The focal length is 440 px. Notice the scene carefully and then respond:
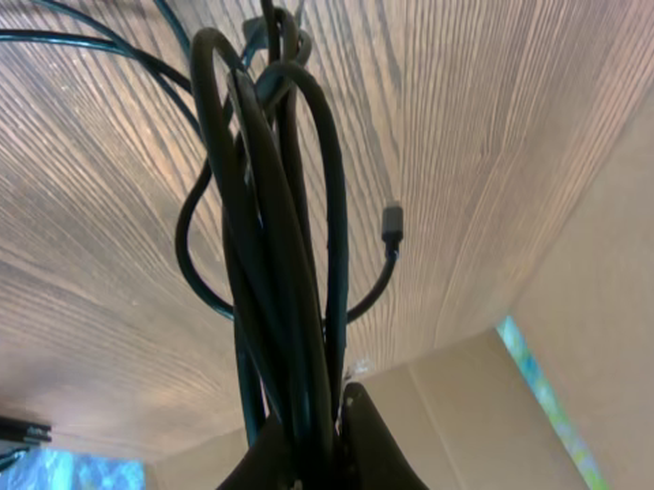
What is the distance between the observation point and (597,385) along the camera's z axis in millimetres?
690

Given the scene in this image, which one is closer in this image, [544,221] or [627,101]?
[627,101]

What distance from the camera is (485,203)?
48.1 centimetres

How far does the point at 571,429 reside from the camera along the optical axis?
826mm

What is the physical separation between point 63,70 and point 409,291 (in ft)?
1.62

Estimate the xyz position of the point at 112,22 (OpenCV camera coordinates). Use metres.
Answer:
(-0.101, -0.105, 0.208)

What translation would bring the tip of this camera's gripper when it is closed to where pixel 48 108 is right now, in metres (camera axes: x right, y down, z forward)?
(-0.146, -0.105, 0.136)

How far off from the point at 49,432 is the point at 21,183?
473 millimetres

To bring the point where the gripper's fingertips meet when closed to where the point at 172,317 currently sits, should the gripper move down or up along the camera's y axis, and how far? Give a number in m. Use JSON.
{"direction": "down", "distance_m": 0.040}

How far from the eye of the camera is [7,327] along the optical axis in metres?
0.37

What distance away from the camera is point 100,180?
11.04 inches

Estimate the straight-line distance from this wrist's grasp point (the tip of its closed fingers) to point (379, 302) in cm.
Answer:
52.5

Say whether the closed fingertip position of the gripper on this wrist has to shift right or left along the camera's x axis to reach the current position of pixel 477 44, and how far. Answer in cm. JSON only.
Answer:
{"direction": "right", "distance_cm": 10.0}

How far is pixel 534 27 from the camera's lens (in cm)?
29.7

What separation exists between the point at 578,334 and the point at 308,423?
2.436 feet

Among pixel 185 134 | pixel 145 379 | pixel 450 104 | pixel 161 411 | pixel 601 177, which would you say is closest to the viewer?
pixel 185 134

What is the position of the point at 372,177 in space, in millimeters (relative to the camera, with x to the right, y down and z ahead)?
(39, -57, 373)

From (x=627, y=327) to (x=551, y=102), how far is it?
36.3 centimetres

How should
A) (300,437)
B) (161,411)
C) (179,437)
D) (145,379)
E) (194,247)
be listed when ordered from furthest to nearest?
1. (179,437)
2. (161,411)
3. (145,379)
4. (194,247)
5. (300,437)

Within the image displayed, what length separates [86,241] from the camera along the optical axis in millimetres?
321

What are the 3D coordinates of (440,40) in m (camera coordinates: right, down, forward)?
(0.073, -0.131, 0.280)

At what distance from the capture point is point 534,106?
369mm

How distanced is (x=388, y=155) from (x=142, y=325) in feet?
0.96

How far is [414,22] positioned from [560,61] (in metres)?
0.15

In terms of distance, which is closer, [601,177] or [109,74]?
[109,74]

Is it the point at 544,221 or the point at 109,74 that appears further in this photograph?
the point at 544,221

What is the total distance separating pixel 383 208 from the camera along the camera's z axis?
1.370 feet
